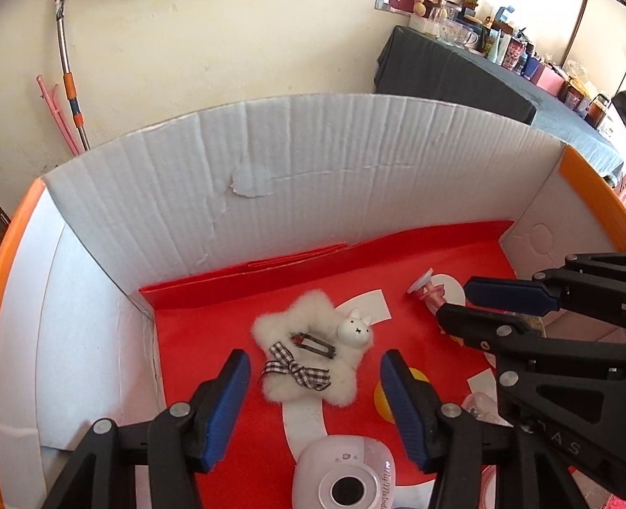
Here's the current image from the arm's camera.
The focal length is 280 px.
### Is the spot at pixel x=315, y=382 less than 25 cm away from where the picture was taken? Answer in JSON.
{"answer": true}

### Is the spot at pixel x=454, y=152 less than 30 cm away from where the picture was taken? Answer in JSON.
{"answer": true}

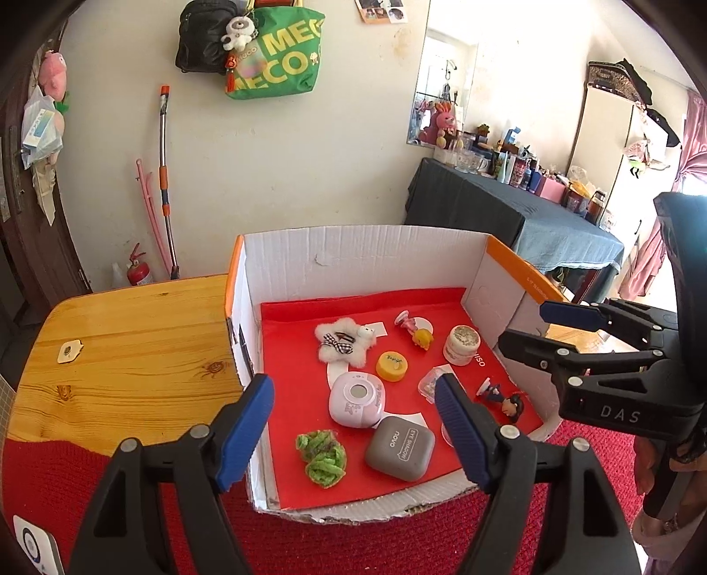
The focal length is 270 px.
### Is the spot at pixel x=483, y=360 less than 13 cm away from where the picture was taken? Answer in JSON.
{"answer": false}

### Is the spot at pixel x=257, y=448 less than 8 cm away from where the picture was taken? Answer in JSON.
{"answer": false}

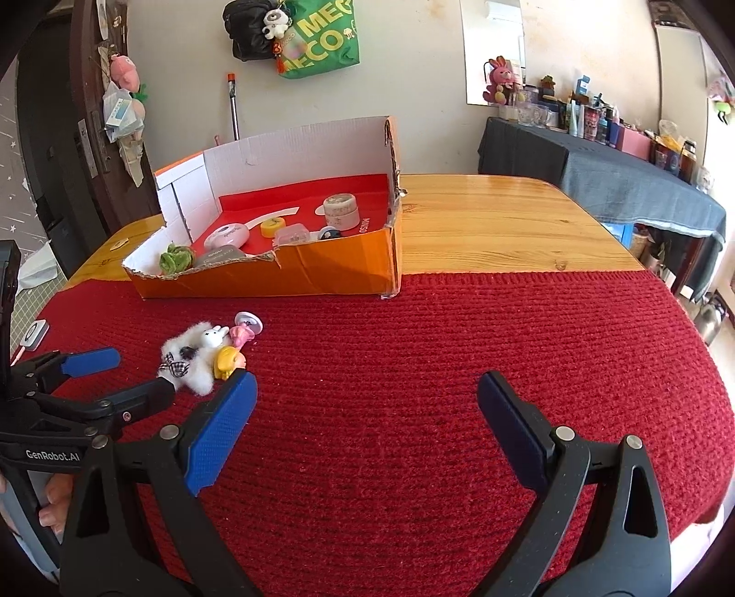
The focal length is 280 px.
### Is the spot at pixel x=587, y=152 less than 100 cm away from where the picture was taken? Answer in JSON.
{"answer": true}

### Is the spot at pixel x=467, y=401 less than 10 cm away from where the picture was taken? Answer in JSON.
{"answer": false}

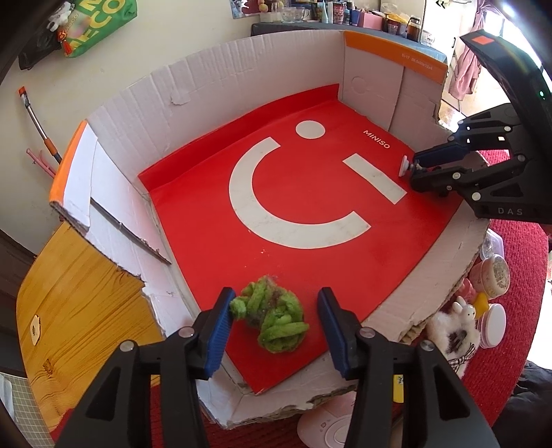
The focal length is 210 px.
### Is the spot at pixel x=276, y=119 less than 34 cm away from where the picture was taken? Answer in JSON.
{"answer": true}

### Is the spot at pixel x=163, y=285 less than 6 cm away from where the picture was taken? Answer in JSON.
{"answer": false}

